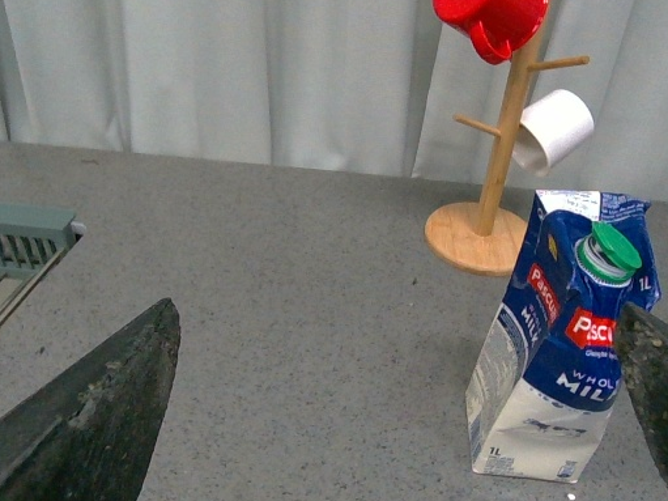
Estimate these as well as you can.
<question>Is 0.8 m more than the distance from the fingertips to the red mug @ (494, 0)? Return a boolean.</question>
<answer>true</answer>
